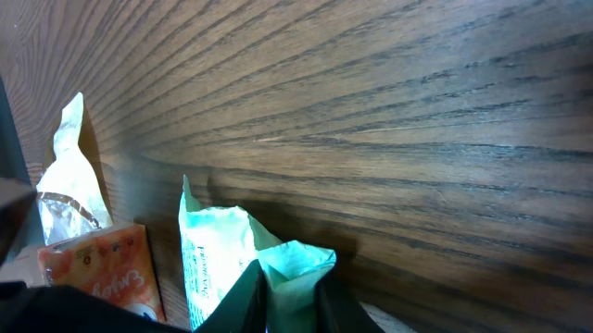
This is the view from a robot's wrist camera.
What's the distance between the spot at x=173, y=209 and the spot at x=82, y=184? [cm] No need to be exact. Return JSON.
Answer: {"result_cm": 11}
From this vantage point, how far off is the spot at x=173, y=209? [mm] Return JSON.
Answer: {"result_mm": 164}
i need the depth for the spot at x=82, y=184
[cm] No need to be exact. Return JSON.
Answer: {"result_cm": 22}
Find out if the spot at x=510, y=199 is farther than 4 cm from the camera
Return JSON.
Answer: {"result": true}
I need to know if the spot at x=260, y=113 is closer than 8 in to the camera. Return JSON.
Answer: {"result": true}
